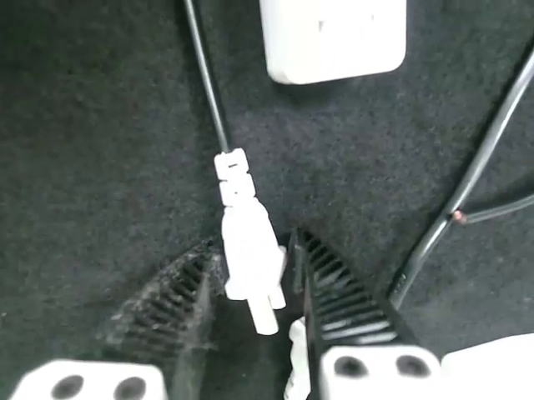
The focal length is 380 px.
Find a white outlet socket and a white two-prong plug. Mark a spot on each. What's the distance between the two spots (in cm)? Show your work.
White outlet socket: pixel (334, 37), depth ~ 8.4 cm
White two-prong plug: pixel (248, 246), depth ~ 11.0 cm
Difference across the image ~ 5.4 cm
Depth difference = 11.0 - 8.4 = 2.6 cm
Straight-line distance = sqrt(difference across the image**2 + depth difference**2) = sqrt(5.4**2 + 2.6**2) = 6.0 cm
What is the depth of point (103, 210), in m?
0.107
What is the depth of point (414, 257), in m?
0.137
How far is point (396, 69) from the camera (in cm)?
11.2
